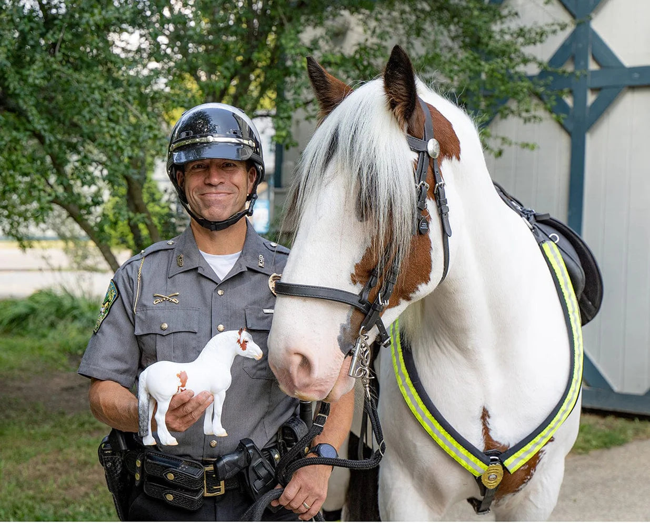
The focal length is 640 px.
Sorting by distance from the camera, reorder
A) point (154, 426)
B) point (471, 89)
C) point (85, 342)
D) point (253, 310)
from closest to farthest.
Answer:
point (154, 426) → point (253, 310) → point (471, 89) → point (85, 342)

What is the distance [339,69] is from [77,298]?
21.7 ft

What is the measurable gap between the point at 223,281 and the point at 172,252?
8.0 inches

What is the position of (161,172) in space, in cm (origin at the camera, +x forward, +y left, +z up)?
(698, 178, 97)

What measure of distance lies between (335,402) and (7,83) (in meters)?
3.54

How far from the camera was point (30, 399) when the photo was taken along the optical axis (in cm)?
671

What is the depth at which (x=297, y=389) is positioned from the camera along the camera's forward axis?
155 centimetres

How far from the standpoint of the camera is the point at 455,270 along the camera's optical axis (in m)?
1.95

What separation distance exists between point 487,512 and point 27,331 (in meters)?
9.08

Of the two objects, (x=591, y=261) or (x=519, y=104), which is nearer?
(x=591, y=261)

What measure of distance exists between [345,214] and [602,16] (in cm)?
606

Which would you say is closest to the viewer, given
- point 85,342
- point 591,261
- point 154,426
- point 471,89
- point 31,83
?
point 154,426

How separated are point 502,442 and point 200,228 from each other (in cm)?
123

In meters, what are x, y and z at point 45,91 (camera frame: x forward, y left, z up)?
(4.57, 2.00, 1.22)

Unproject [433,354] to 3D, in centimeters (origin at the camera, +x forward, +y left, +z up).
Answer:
(219, -37, -32)

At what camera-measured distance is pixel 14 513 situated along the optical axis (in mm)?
4031

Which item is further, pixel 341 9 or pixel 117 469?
pixel 341 9

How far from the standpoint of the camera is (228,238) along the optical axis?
2092mm

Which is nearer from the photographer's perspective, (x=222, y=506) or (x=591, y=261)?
(x=222, y=506)

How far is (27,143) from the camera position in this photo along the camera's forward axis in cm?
488

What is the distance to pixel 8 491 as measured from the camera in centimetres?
434

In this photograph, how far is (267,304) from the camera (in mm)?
2057

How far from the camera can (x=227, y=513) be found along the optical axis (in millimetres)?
1920
